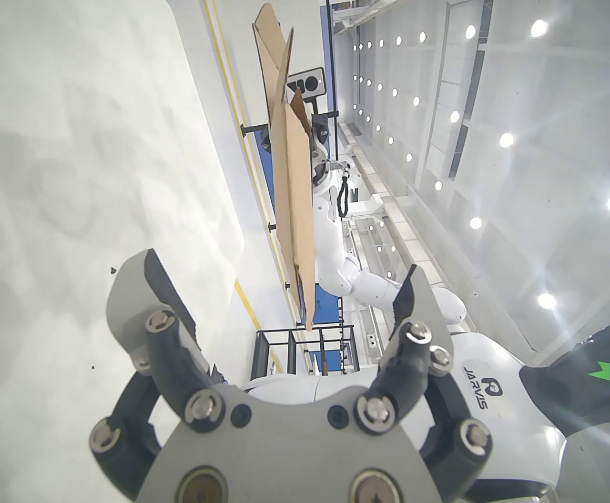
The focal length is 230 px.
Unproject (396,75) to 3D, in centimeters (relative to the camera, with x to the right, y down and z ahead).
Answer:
(266.6, -458.3, 555.1)

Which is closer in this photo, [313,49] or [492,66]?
[313,49]

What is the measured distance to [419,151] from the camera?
17.758 ft

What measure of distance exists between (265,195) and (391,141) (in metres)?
4.932

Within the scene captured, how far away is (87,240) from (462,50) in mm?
6051

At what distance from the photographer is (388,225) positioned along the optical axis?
633.2 centimetres

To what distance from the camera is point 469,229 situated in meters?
4.533

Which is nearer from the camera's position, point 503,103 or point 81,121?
point 81,121

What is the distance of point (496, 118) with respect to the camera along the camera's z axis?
140.54 inches

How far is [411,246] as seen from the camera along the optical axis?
5.822 m

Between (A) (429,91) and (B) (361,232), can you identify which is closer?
(A) (429,91)

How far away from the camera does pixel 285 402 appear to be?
0.528m

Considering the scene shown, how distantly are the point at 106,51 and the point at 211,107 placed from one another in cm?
212.6

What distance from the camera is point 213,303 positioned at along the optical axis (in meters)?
0.497

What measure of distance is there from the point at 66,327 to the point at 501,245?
17.786 feet

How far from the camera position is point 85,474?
0.183 meters

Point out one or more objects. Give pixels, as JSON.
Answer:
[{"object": "carton", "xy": [292, 191]}]

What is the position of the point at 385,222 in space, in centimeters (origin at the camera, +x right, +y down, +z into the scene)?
(265.3, -94.0, 638.8)
